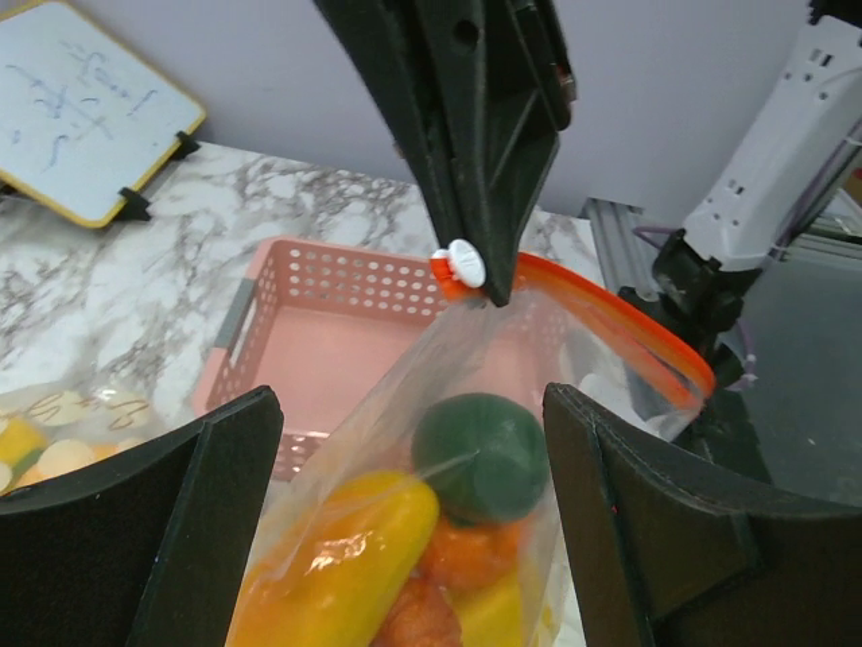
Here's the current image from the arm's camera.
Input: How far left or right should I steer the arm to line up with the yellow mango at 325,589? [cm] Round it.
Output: Left: 4 cm.
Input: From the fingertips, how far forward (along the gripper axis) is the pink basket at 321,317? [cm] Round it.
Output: Roughly 27 cm.
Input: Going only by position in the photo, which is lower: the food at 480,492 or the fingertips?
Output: The food at 480,492.
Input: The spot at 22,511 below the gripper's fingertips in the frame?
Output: Yes.
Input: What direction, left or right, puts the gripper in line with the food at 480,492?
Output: Right.
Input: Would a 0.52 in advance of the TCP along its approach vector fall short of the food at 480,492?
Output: Yes.
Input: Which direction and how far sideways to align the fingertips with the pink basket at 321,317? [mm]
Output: Left: 107 mm.
